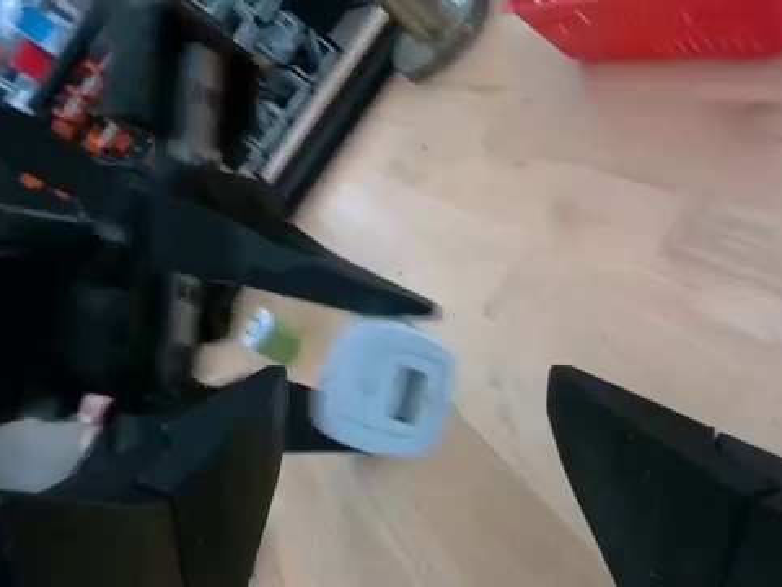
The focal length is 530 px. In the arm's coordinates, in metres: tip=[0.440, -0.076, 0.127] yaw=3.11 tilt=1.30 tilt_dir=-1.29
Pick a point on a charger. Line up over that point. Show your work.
Charger: at (390, 390)
Where the gripper would land: (686, 542)
Error right in the image ≈ -0.010 m
Error up in the image ≈ 0.006 m
Image right, in the arm's axes = (cos(yaw), sin(yaw)) = (cos(3.11), sin(3.11)) = (-1.000, 0.032)
Image up, in the arm's axes = (-sin(yaw), cos(yaw)) = (-0.032, -1.000)
Move = error right × image right + error up × image up = -0.010 × (-1.000, 0.032) + 0.006 × (-0.032, -1.000) = (0.010, -0.006) m
Goal = tip + move = (0.440, -0.076) + (0.010, -0.006) = (0.450, -0.082) m
Length of the move = √(0.010² + (-0.006)²) = 0.012 m
Already lined up (within 0.02 m)? 0.012 < 0.02, so yes
